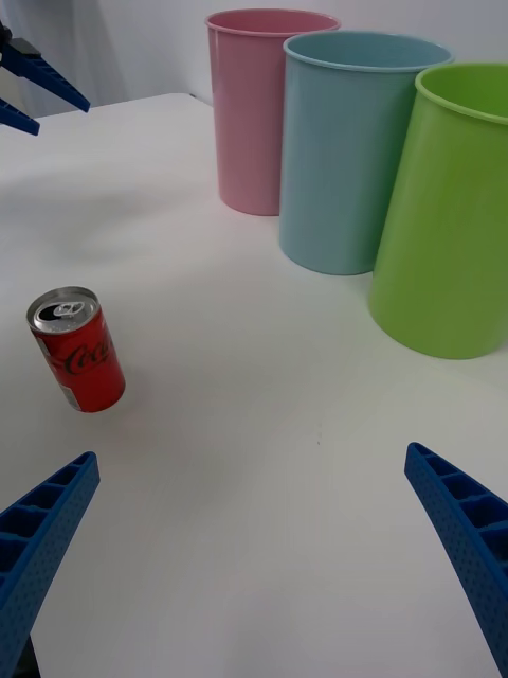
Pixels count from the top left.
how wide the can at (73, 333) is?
about 0.05 m
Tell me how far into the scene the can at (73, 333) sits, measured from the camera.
about 0.30 m
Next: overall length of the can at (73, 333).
about 0.11 m
